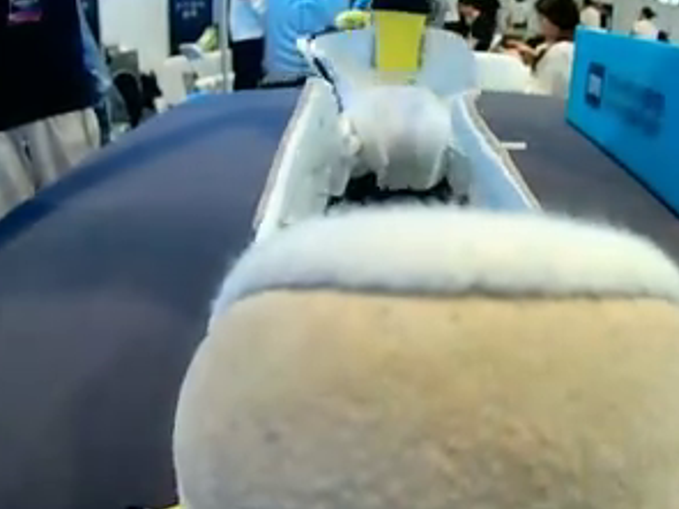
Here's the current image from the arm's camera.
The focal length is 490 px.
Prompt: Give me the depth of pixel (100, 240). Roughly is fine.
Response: Around 34cm.

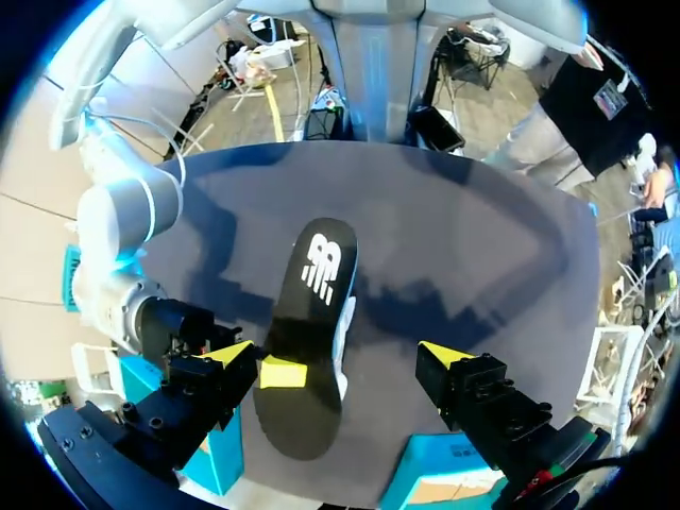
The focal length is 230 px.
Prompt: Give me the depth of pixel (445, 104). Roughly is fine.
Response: Around 124cm.

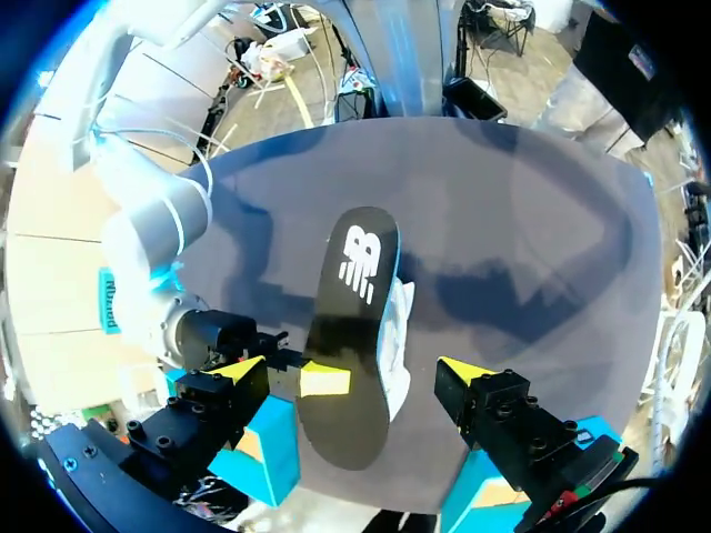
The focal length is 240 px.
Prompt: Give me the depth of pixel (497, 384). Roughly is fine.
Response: Around 6cm.

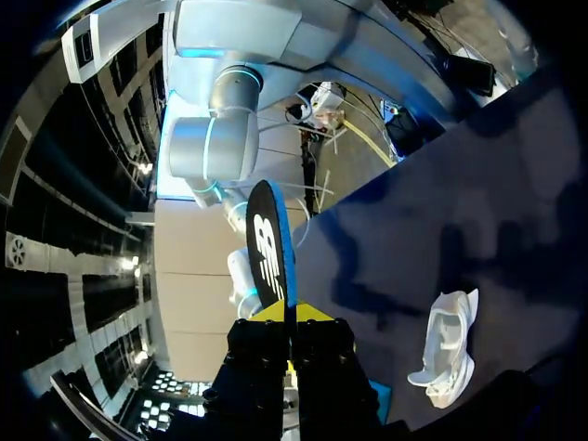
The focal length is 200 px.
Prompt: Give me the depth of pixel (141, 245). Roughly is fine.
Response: Around 530cm.

